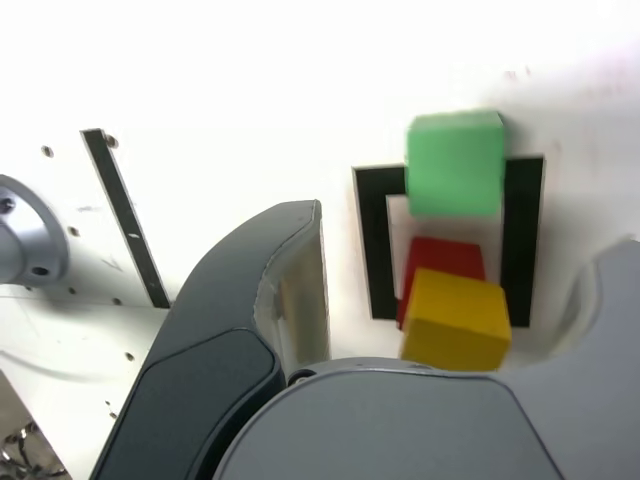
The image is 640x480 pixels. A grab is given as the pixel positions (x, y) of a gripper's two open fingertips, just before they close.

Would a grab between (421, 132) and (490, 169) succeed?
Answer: No

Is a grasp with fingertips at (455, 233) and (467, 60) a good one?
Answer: No

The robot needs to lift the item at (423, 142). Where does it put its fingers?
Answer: [[391, 159], [523, 151]]

